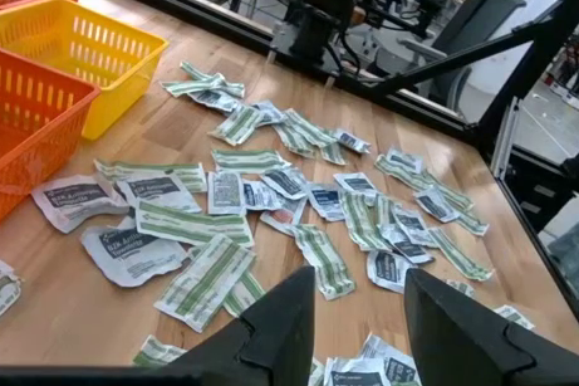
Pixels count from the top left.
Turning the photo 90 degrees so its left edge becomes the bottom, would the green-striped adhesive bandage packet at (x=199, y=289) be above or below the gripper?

below

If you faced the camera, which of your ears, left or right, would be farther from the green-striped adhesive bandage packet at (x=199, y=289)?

left

